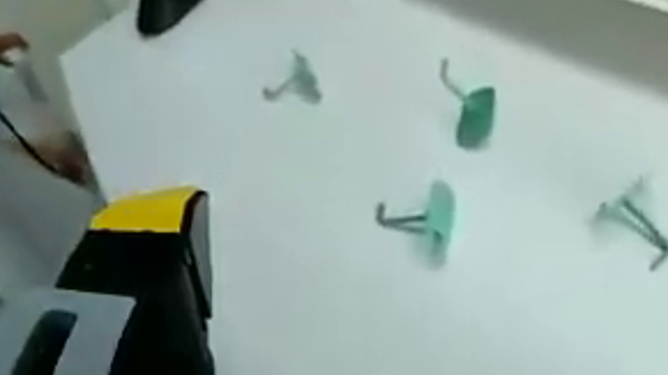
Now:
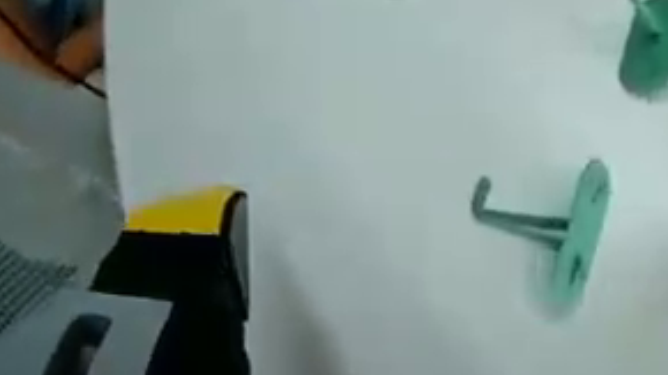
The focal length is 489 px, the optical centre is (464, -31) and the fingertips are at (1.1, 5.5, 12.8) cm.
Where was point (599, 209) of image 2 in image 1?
[449, 208]
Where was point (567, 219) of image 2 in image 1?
[426, 214]
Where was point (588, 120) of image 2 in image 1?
[437, 163]
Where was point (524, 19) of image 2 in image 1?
[394, 112]
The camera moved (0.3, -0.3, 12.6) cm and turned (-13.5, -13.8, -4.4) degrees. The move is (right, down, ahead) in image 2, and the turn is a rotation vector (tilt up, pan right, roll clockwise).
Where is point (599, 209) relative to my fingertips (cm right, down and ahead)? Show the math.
Match in image 1: (449, 208)
Lens distortion: significant, but it mostly cancels in the depth
Corrected for the turn = (449, 208) rotated by (13.5, 13.8, 4.4) degrees = (552, 83)
Shift in y = 83 − 209 = -126 px
Pixels from centre = 83 − (-31) = 114 px
Depth = (focal length × move down − pixels from centre × move ahead) / shift = (489 × (-0.3) − 114 × 12.6) / (-126) = (-146.7 − 1436.4) / (-126) = -1583.1 / (-126) = 12.6 cm
Right of the camera ≈ 3.9 cm
Down from the camera ≈ 7.0 cm
Offset = (right, down, depth) − fingertips = (3.9, 7.0, 12.6) − (1.1, 5.5, 12.8) = (2.8, 1.5, -0.2) cm
Between the fingers? maybe
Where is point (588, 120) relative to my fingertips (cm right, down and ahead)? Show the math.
Match in image 1: (437, 163)
Lens distortion: too large to triangulate
Depth ≈ 16.0 cm
Right of the camera ≈ 4.3 cm
Down from the camera ≈ 5.2 cm
Offset = (right, down, depth) − fingertips = (4.3, 5.2, 16.0) − (1.1, 5.5, 12.8) = (3.2, -0.3, 3.2) cm
Between the fingers? no
